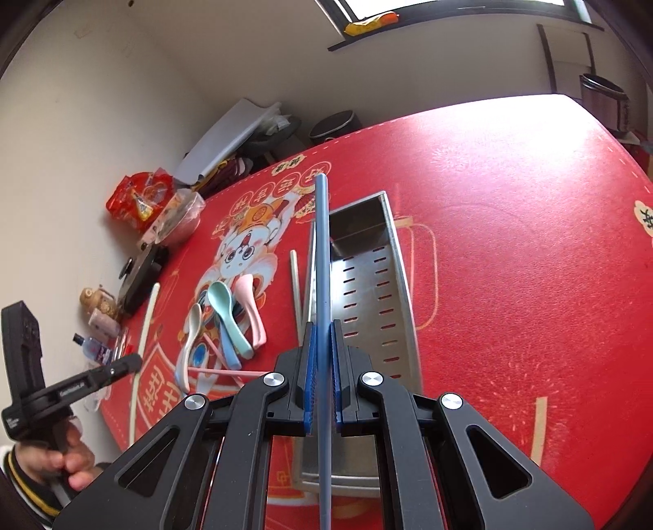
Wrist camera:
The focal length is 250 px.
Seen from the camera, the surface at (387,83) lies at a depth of 0.90 metres.
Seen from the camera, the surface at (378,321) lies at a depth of 0.23 metres.
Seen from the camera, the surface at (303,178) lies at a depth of 0.48 metres.
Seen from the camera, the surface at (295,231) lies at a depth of 0.39 metres.
